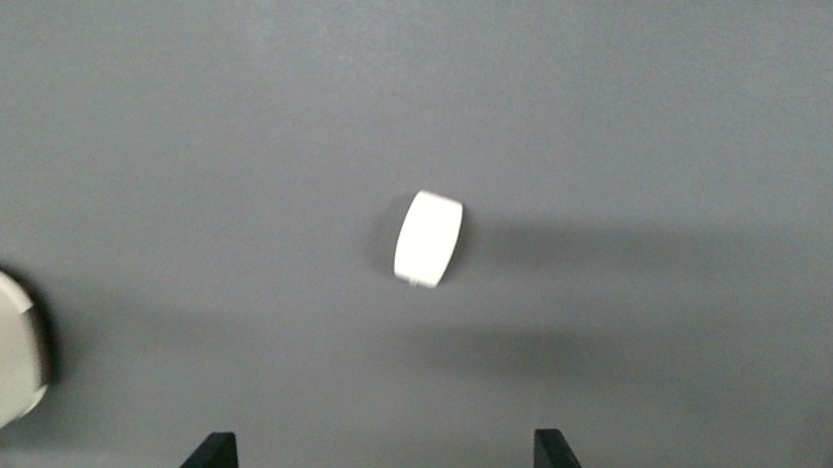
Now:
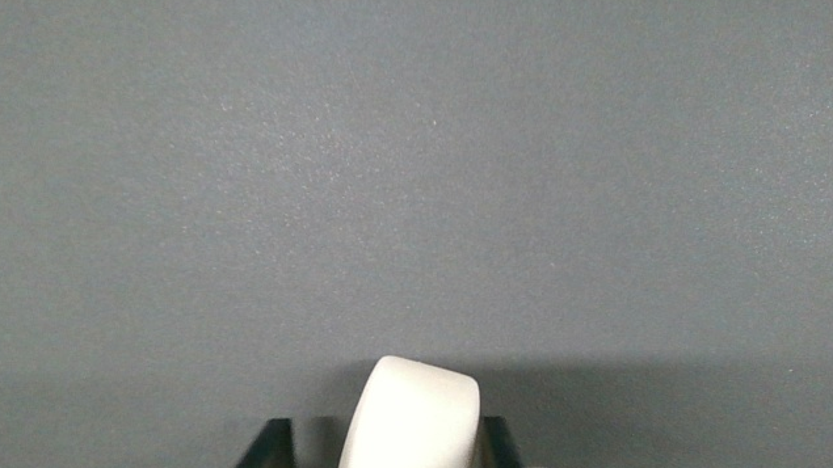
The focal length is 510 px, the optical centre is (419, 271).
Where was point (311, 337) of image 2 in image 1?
[387, 178]
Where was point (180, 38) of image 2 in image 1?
[320, 15]
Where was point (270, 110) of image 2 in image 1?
[368, 59]
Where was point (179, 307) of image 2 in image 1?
[323, 160]
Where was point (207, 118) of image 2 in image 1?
[335, 61]
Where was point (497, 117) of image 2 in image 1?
[486, 68]
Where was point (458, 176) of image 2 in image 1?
[463, 99]
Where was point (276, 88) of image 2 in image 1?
[371, 46]
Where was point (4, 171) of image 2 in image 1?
[232, 86]
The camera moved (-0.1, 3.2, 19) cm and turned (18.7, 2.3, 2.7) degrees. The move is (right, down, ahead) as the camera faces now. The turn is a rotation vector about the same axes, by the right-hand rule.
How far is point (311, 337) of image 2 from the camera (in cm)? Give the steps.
Same point in image 1: (387, 178)
Lens distortion: small
With the camera's turn undone = (387, 178) rotated by (-18.7, -2.3, -2.7) degrees = (366, 348)
Shift in x = 366 - 311 = 55 px
Pixels from centre = 366 - 419 = -53 px
Depth = (focal length * move right - pixels from centre * move ahead) / shift = (510 * (-0.1) - (-53) * 19) / 55 = (-51 - (-1007)) / 55 = 956 / 55 = 17.4 cm
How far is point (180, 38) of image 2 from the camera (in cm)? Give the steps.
Same point in image 1: (320, 15)
Lens distortion: small
With the camera's turn undone = (320, 15) rotated by (-18.7, -2.3, -2.7) degrees = (302, 203)
Shift in y = 203 - 38 = 165 px
Pixels from centre = 203 - 271 = -68 px
Depth = (focal length * move down - pixels from centre * move ahead) / shift = (510 * 3.2 - (-68) * 19) / 165 = (1632 - (-1292)) / 165 = 2924 / 165 = 17.7 cm
